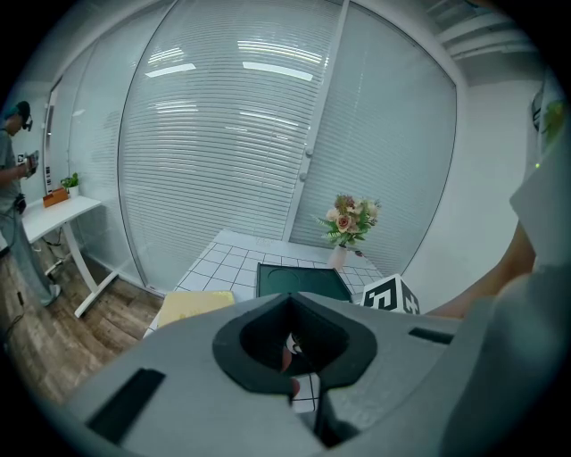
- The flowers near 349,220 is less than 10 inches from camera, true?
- no
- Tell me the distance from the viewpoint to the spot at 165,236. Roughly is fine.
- around 25 inches
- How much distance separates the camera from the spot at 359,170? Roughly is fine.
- around 23 inches
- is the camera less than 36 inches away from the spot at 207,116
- yes
